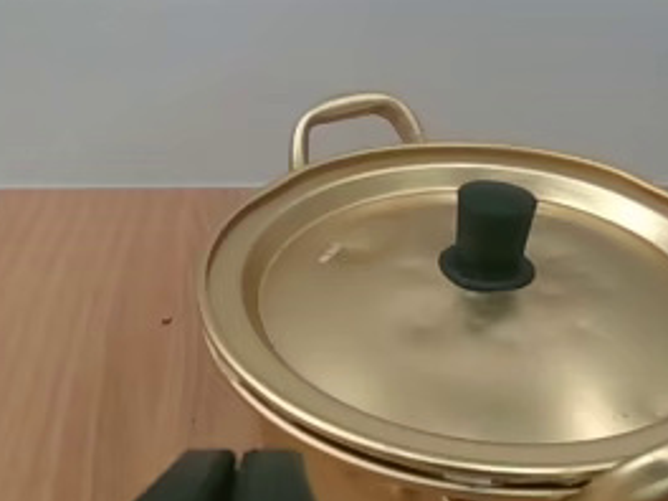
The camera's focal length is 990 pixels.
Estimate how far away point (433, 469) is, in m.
0.221
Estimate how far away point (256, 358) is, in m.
0.256
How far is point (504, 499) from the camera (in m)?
0.222
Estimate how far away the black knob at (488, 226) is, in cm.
28.4
